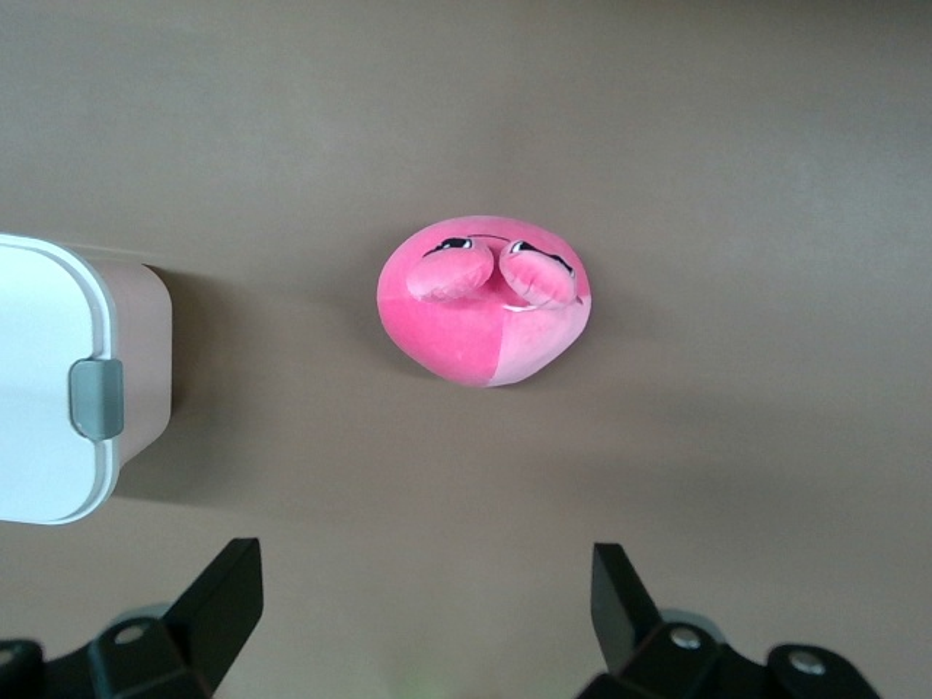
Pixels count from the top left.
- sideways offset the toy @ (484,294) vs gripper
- 24 mm to the right
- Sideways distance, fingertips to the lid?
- 304 mm to the left
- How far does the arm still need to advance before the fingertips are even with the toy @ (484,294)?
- approximately 264 mm
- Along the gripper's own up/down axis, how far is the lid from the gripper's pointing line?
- 18 mm up
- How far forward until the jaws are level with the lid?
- approximately 277 mm
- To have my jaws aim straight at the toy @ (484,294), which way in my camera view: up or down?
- up
